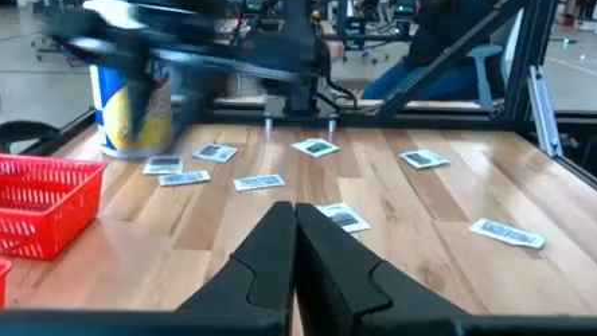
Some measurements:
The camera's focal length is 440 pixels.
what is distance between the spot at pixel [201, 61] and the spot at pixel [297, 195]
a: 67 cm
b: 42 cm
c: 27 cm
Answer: c
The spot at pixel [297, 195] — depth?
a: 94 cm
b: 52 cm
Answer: b
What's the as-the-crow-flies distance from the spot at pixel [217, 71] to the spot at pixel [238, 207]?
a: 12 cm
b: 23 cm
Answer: b
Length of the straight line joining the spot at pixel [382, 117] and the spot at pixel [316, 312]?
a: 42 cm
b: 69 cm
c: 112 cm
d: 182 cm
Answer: b
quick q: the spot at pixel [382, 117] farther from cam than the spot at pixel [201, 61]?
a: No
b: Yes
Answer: b
